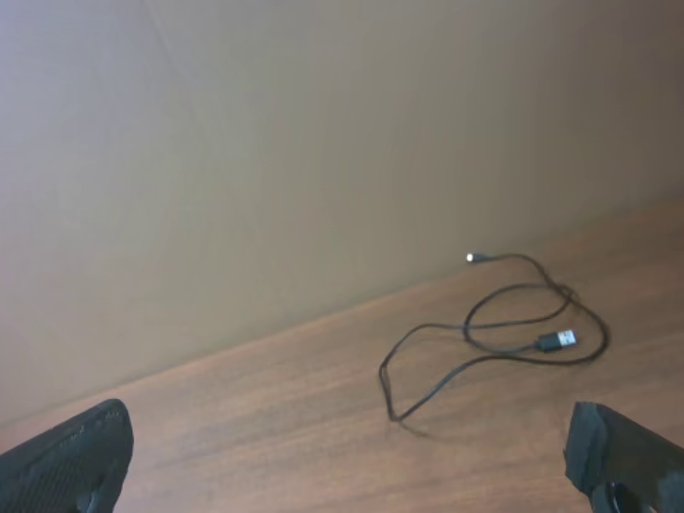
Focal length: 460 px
lens-to-pixel (91, 419) distance: 3 inches.
farthest of pixel (532, 468) and pixel (191, 438): Pixel (191, 438).
distance from camera to pixel (203, 241): 26 inches.
depth at pixel (341, 432): 17 inches.
pixel (374, 146) to pixel (532, 468) straight line: 16 inches.
